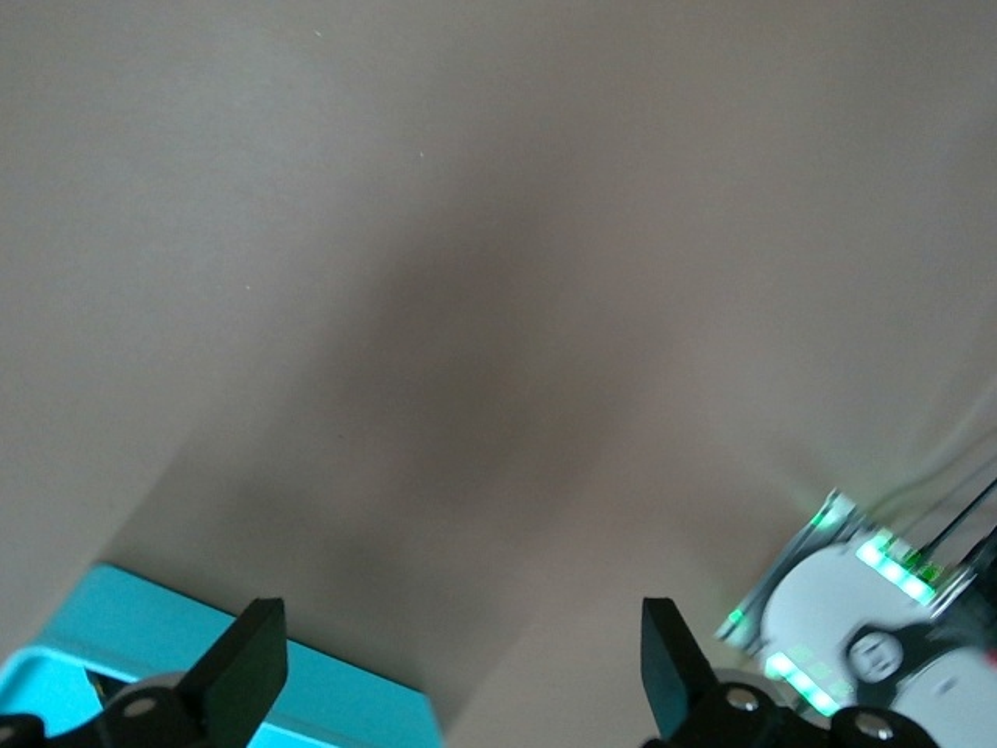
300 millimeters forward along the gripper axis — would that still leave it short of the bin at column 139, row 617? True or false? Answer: False.
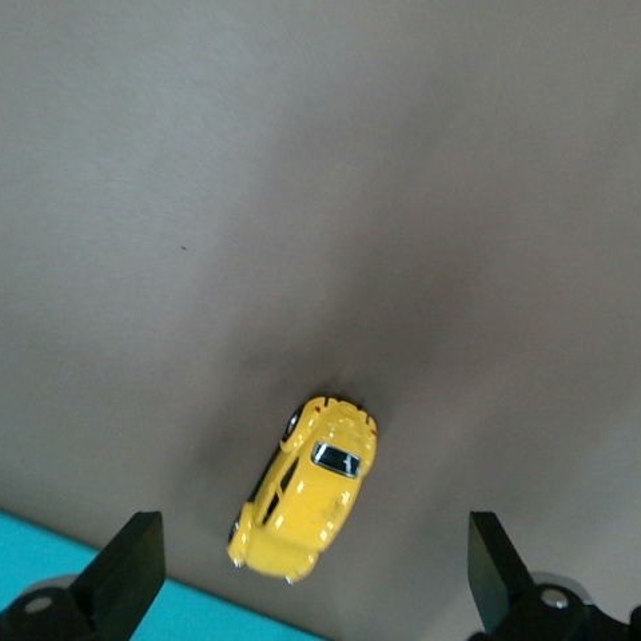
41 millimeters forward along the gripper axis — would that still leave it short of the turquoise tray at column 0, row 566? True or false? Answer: True.
